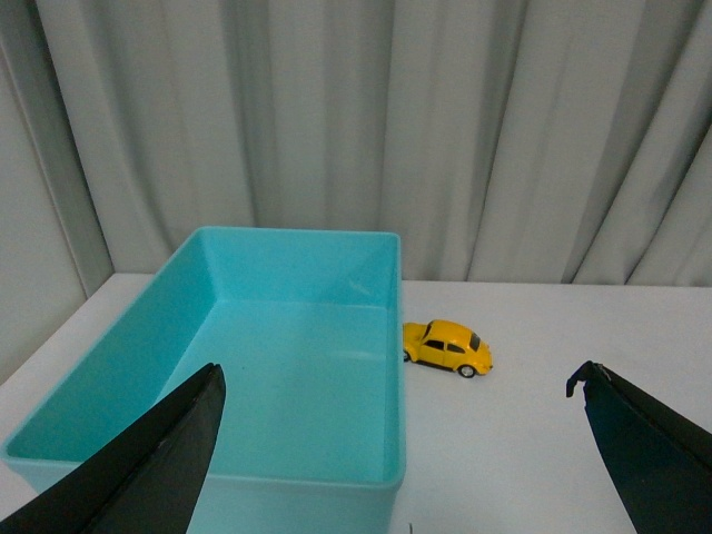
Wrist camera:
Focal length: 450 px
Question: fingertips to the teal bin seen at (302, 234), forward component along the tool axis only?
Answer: 39.0cm

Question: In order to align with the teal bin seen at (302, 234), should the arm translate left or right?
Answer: left

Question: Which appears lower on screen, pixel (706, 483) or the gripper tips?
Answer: pixel (706, 483)

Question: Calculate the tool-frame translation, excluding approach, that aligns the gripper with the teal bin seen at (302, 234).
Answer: left: 7.0cm and down: 14.8cm

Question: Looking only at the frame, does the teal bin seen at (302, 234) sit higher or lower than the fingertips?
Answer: higher

